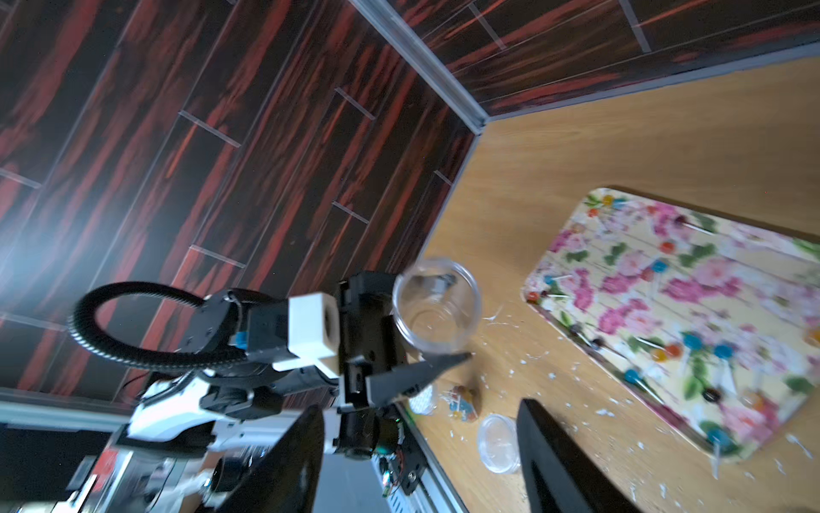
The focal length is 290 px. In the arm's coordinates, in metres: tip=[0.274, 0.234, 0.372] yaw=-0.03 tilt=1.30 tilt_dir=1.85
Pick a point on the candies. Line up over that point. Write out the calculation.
Candies: pixel (692, 343)
Where the gripper would land: (689, 483)
Error right in the picture ≈ 0.062 m
Error up in the picture ≈ 0.113 m
Picture right, in the arm's axes = (cos(yaw), sin(yaw)) = (cos(-0.03), sin(-0.03)) = (1.000, -0.030)
Picture up, in the arm's axes = (-sin(yaw), cos(yaw)) = (0.030, 1.000)
Move = error right · picture right + error up · picture up = 0.062 · (1.000, -0.030) + 0.113 · (0.030, 1.000) = (0.065, 0.111) m
New position = tip + move = (0.274, 0.234) + (0.065, 0.111) = (0.339, 0.345) m
Length of the move = √(0.065² + 0.111²) = 0.129 m
Lined up to begin with (within 0.02 m)? 0.129 ≥ 0.02, so no
